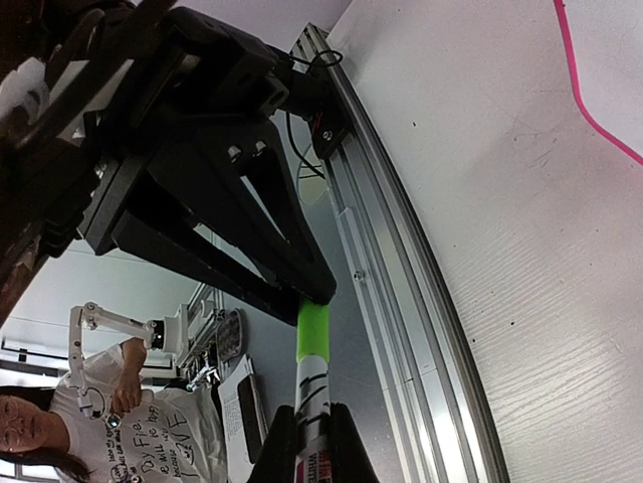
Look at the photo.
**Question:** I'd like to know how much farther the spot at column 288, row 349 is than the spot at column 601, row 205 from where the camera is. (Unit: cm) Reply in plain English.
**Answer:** About 30.1cm.

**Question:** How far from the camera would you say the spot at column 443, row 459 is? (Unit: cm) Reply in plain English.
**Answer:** I'd estimate 23.7cm.

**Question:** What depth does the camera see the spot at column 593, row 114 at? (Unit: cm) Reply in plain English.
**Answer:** 16.6cm, roughly.

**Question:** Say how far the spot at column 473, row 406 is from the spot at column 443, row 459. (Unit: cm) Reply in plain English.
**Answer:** They're about 5.5cm apart.

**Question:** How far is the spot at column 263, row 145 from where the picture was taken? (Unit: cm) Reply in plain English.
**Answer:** 13.1cm from the camera.

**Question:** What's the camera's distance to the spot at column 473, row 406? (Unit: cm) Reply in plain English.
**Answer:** It's about 23.2cm away.

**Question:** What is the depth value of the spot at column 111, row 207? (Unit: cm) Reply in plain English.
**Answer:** The camera is 10.5cm from the spot at column 111, row 207.

